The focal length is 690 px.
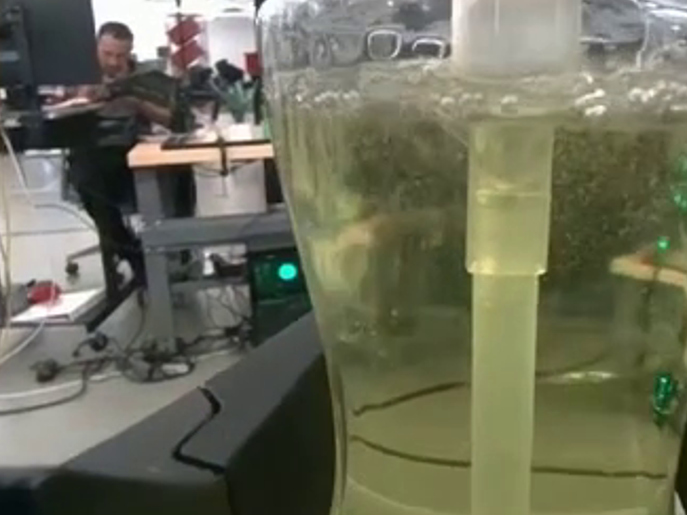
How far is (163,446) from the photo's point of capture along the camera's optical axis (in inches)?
2.59

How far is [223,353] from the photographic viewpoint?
9.881 feet

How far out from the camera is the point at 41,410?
2630 mm

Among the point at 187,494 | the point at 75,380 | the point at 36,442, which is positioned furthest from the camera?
the point at 75,380

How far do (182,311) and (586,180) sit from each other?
10.601 feet

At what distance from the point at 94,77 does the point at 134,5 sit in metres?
0.79

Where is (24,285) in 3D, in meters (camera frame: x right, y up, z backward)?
(-1.502, -0.128, -3.503)

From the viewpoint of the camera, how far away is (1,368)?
117.84 inches

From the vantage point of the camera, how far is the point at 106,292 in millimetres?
3360

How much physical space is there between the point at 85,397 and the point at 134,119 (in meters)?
1.21

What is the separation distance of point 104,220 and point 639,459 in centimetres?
344.3

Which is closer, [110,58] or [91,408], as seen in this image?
[91,408]

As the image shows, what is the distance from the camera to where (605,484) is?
0.08 meters

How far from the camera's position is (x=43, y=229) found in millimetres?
4214

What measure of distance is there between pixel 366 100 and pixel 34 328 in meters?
3.45

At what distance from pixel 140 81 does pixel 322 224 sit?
10.751ft

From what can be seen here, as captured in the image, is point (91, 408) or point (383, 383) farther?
point (91, 408)

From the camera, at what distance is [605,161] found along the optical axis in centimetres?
6.9

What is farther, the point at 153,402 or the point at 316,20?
the point at 153,402

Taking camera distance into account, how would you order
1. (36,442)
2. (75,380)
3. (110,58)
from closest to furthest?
(36,442) < (75,380) < (110,58)

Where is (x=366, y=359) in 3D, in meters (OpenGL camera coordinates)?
(0.003, -0.013, -0.087)

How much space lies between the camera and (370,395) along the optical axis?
88 mm

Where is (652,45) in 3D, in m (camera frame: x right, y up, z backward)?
(0.032, 0.022, -0.067)
